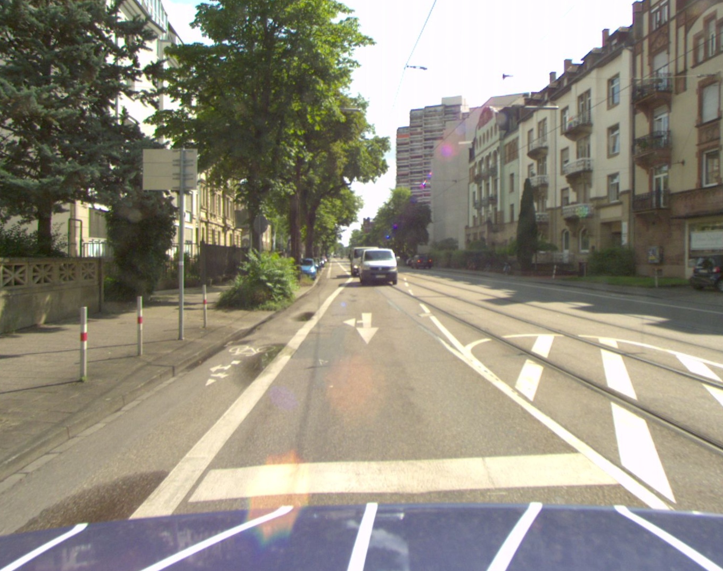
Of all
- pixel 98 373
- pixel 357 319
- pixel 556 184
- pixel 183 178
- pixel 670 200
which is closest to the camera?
pixel 98 373

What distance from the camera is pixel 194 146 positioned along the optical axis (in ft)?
46.6

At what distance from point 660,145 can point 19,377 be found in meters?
32.9

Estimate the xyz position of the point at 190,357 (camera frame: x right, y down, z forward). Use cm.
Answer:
(-280, 117, 814)

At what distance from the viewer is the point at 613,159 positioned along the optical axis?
34.2 m

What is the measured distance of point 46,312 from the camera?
33.8 ft

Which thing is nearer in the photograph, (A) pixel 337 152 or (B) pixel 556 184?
(A) pixel 337 152

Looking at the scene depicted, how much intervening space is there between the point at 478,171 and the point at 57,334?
61.7 m

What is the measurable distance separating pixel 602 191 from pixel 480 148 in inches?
1199

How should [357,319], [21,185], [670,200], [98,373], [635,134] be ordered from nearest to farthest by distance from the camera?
[98,373] < [21,185] < [357,319] < [670,200] < [635,134]

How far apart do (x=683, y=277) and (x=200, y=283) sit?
86.5 feet

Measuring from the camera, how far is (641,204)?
30872 millimetres

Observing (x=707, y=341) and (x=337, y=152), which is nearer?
(x=707, y=341)

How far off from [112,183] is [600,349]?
10421 millimetres

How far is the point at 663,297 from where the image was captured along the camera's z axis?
1942 centimetres

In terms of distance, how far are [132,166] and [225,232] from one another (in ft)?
144

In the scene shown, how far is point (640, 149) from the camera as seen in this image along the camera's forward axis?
29.4 meters

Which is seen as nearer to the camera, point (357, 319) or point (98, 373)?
point (98, 373)

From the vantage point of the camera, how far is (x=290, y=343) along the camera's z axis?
32.5 ft

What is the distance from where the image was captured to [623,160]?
3274 centimetres

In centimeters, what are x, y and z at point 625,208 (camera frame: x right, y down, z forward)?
(1806, -527, 3238)

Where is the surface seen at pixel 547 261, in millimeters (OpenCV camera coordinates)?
(15557, -2068, 39962)

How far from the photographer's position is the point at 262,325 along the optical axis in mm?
12857
